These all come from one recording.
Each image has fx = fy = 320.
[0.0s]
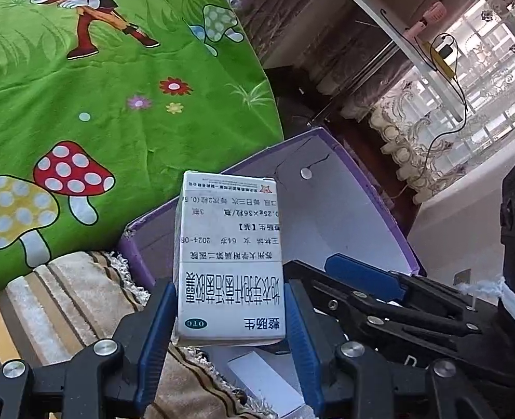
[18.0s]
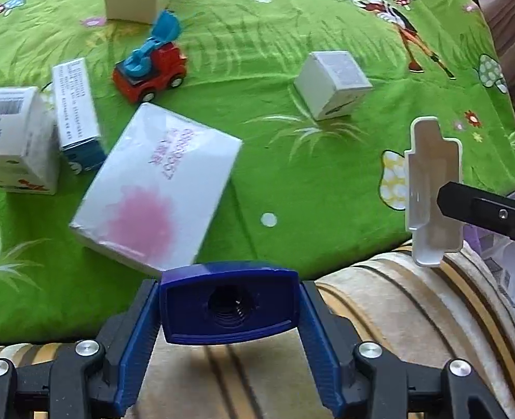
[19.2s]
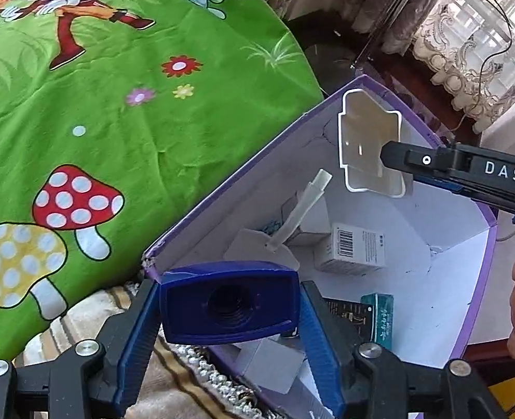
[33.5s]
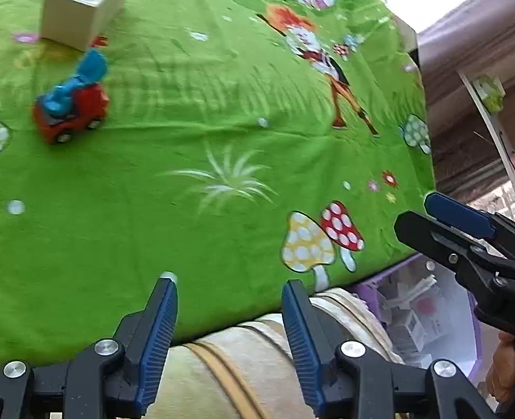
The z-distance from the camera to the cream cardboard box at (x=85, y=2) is 18cm.
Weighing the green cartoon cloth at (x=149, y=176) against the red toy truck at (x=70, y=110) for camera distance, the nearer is the red toy truck.
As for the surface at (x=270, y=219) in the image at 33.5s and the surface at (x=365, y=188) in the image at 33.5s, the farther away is the surface at (x=365, y=188) in the image at 33.5s.
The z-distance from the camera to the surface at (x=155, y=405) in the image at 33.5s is 13cm.
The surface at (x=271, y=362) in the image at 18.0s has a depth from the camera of 13cm.
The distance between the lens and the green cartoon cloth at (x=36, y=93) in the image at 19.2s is 20cm.
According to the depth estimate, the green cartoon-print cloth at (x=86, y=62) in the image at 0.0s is 26cm from the camera.
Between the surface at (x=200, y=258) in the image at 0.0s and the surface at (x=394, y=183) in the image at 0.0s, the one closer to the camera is the surface at (x=200, y=258) in the image at 0.0s.
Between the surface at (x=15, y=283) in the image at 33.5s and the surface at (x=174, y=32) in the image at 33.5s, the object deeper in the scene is the surface at (x=174, y=32) in the image at 33.5s.
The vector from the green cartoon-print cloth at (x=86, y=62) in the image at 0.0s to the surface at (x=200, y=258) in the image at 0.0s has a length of 27cm.
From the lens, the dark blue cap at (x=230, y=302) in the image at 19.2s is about 11cm away.
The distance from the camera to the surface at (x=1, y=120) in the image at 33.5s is 17cm.
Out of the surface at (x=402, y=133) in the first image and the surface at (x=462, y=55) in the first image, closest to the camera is the surface at (x=462, y=55) in the first image.
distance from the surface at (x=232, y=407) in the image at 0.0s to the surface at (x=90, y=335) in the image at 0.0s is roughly 8cm
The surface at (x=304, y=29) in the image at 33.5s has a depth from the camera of 47cm.
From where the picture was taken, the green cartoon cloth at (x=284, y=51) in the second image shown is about 28cm away.
